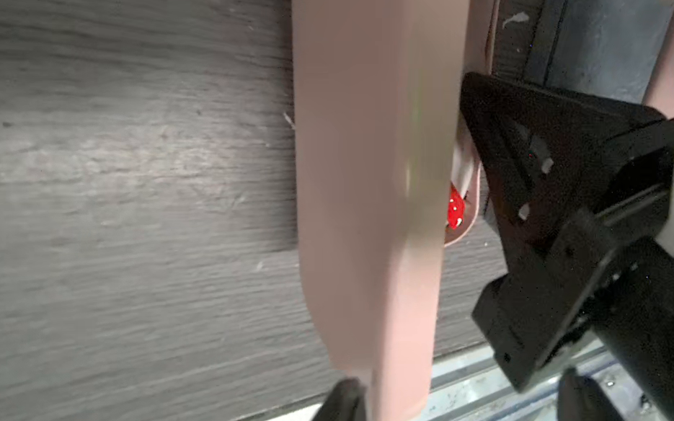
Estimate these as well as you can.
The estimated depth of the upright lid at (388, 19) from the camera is 97 mm.
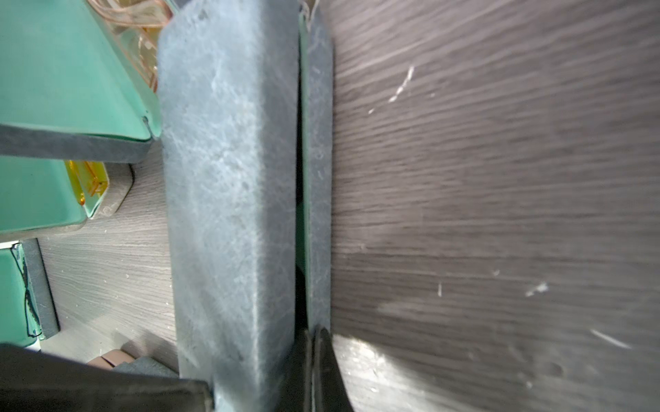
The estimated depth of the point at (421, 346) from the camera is 87 mm.
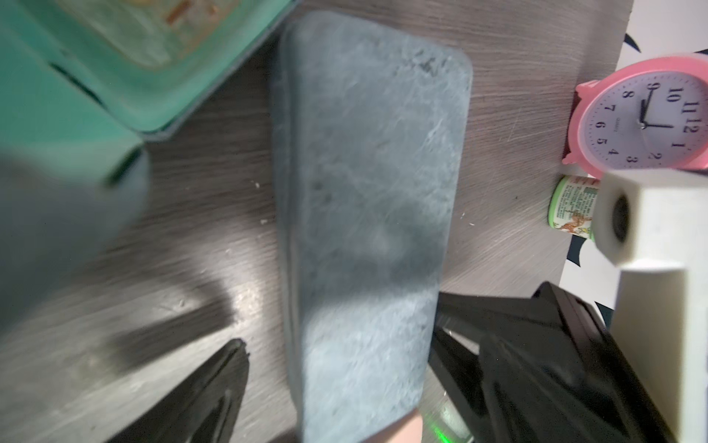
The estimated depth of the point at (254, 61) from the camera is 86 mm.
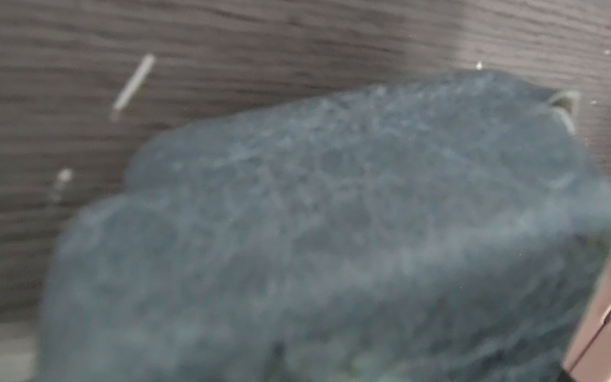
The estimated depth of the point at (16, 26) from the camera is 54 mm.
